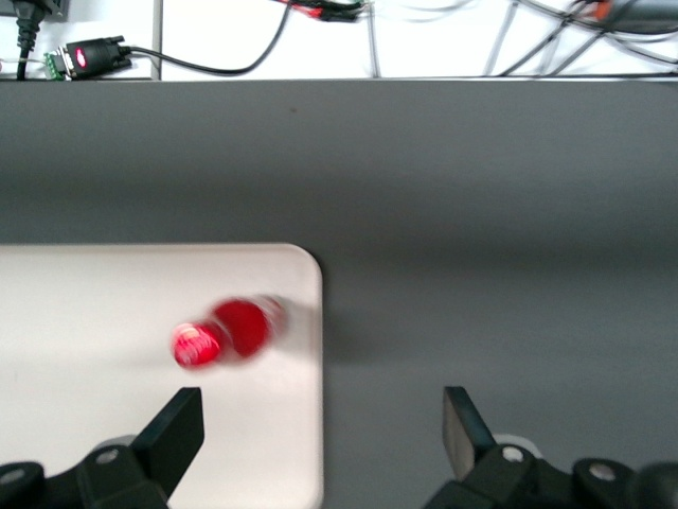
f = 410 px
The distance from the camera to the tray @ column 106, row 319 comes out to four hundred fifteen millimetres.
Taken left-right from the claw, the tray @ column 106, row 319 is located two hundred thirty-five millimetres to the left.
